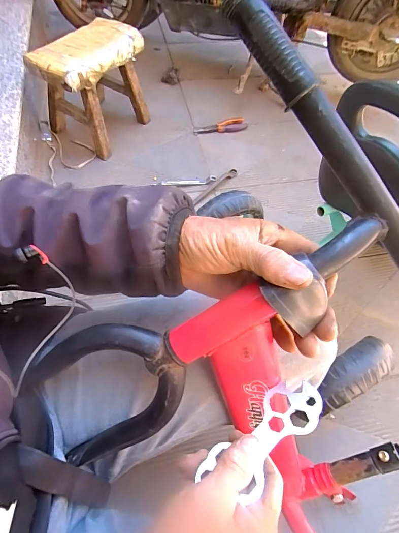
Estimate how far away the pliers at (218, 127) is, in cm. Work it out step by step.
Edge pixels: (193, 130), (247, 124)
Real span parallel to the image plane ≈ 18.5 cm
Span in pixels = √((247 − 193)² + (130 − 124)²) = 54 px
Focal length ≈ 310 px
Distance from the camera = focal length × real span / span in pixels = 310 × 18.5 / 54 = 106.2 cm
